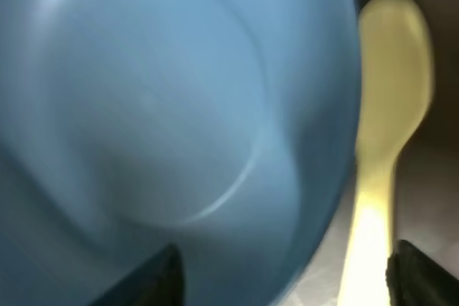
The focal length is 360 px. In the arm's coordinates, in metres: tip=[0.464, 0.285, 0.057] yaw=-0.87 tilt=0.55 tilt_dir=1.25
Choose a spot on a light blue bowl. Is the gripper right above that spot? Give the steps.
Light blue bowl: pixel (142, 63)
Going straight down, the gripper lands at: (289, 263)
Offset right in the image ~ -0.086 m
Offset up in the image ~ 0.074 m
Image right, in the arm's axes = (cos(yaw), sin(yaw)) = (cos(-0.87), sin(-0.87)) = (0.645, -0.764)
Image up, in the arm's axes = (-sin(yaw), cos(yaw)) = (0.764, 0.645)
Move = offset right * image right + offset up * image up = -0.086 * (0.645, -0.764) + 0.074 * (0.764, 0.645) = (0.001, 0.113) m
Target = tip + move = (0.464, 0.285) + (0.001, 0.113) = (0.465, 0.398) m
Length of the move = sqrt(0.001**2 + 0.113**2) = 0.113 m
Lined up (within 0.02 m)? 0.113 >= 0.02, so no
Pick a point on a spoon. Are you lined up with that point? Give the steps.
Spoon: pixel (391, 22)
Going straight down, the gripper lands at: (289, 263)
Offset right in the image ~ 0.029 m
Offset up in the image ~ 0.079 m
Image right, in the arm's axes = (cos(yaw), sin(yaw)) = (cos(-0.87), sin(-0.87)) = (0.645, -0.764)
Image up, in the arm's axes = (-sin(yaw), cos(yaw)) = (0.764, 0.645)
Move = offset right * image right + offset up * image up = 0.029 * (0.645, -0.764) + 0.079 * (0.764, 0.645) = (0.079, 0.029) m
Target = tip + move = (0.464, 0.285) + (0.079, 0.029) = (0.543, 0.314) m
Length of the move = sqrt(0.079**2 + 0.029**2) = 0.084 m
Lined up (within 0.02 m)? 0.084 >= 0.02, so no
